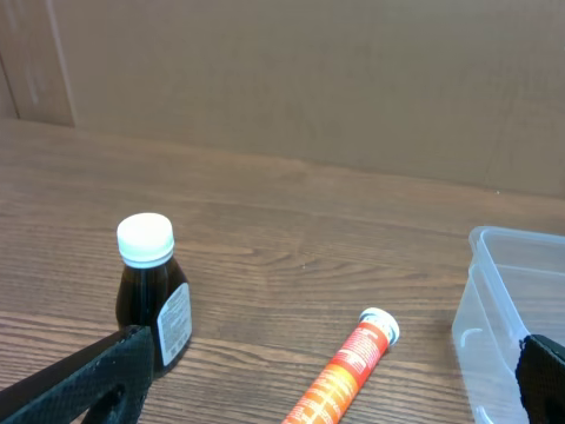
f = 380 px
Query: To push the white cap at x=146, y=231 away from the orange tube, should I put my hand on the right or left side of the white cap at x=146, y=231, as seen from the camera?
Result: right
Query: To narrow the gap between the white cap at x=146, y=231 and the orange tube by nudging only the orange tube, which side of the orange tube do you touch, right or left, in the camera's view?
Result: right
